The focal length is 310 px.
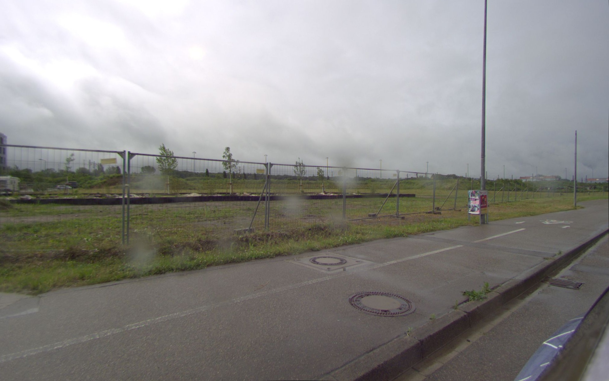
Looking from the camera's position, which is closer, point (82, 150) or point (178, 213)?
point (82, 150)

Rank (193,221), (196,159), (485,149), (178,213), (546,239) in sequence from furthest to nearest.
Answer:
1. (178,213)
2. (193,221)
3. (485,149)
4. (546,239)
5. (196,159)

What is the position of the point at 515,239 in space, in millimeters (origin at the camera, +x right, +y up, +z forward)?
(5499, -1301, 8052)

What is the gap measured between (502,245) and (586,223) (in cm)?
749

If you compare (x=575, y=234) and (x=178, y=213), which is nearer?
(x=575, y=234)

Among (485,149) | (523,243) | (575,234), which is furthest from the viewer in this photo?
(485,149)

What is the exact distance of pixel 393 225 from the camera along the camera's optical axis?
10303mm

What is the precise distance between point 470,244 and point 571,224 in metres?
7.33

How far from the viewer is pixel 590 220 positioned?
1343 cm

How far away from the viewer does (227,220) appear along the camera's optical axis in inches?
496

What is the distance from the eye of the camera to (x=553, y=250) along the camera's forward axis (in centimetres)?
684

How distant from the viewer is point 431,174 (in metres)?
15.4

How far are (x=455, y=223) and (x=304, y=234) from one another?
6.23 meters

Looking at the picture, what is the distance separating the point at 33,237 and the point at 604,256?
1366cm

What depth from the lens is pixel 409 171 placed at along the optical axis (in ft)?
46.2

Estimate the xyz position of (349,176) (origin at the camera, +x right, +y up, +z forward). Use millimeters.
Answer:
(1725, 345, 11019)

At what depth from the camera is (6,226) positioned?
9495 millimetres

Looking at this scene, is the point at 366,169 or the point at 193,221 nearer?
the point at 366,169

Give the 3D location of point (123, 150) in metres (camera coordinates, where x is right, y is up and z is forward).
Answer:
(-3.35, 0.67, 5.95)

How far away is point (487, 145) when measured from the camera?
11915 mm

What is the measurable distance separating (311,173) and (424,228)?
3.82 meters

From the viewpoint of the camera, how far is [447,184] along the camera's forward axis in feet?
55.9

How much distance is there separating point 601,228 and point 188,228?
540 inches
